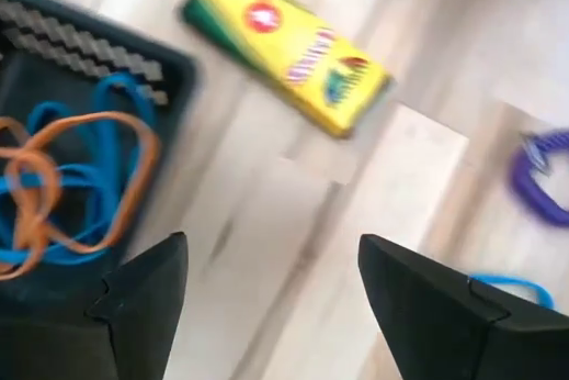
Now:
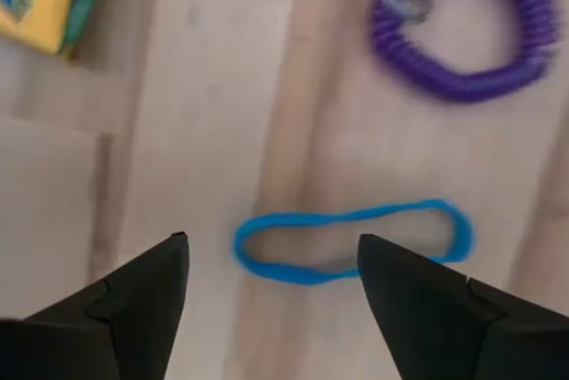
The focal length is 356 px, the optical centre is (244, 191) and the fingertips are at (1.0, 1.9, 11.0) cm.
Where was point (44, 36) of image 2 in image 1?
[339, 120]
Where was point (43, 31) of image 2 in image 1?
[340, 117]
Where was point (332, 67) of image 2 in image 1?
[482, 186]
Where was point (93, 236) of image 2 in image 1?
[304, 246]
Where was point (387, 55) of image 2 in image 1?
[521, 188]
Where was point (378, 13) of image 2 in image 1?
[520, 159]
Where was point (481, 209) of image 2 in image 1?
[562, 293]
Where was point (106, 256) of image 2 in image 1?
[308, 263]
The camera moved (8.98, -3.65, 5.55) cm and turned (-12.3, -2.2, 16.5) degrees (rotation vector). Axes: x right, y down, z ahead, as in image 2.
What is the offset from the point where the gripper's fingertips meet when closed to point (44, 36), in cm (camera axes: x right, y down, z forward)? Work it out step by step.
In image 1: (339, 120)
Lens distortion: small
With the camera's turn undone = (339, 120) rotated by (12.3, 2.2, -16.5) degrees = (324, 6)
Parallax in x = 324 - 44 = 280 px
Pixels from centre = 324 - 244 = 80 px
Depth = (focal length * move right - pixels from centre * move ahead) / parallax = (356 * 8.98 - 80 * 5.55) / 280 = (3196.88 - 444) / 280 = 2752.88 / 280 = 9.8 cm
Right of the camera = (x - centre x) * depth / focal length = (44 - 244) * 9.8 / 356 = -5.5 cm
Down from the camera = (y - centre y) * depth / focal length = (36 - 191) * 9.8 / 356 = -4.3 cm
Offset = (right, down, depth) - fingertips = (-5.5, -4.3, 9.8) - (1.0, 1.9, 11.0) = (-6.5, -6.2, -1.2) cm
Would closing now pinch that exact spot? no
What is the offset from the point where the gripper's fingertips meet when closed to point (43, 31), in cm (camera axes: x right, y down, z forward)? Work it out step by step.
In image 1: (340, 117)
Lens distortion: small
With the camera's turn undone = (340, 117) rotated by (12.3, 2.2, -16.5) degrees = (324, 2)
Parallax in x = 324 - 43 = 281 px
Pixels from centre = 324 - 244 = 80 px
Depth = (focal length * move right - pixels from centre * move ahead) / parallax = (356 * 8.98 - 80 * 5.55) / 281 = (3196.88 - 444) / 281 = 2752.88 / 281 = 9.8 cm
Right of the camera = (x - centre x) * depth / focal length = (43 - 244) * 9.8 / 356 = -5.5 cm
Down from the camera = (y - centre y) * depth / focal length = (31 - 191) * 9.8 / 356 = -4.4 cm
Offset = (right, down, depth) - fingertips = (-5.5, -4.4, 9.8) - (1.0, 1.9, 11.0) = (-6.5, -6.3, -1.2) cm
Would closing now pinch that exact spot? no
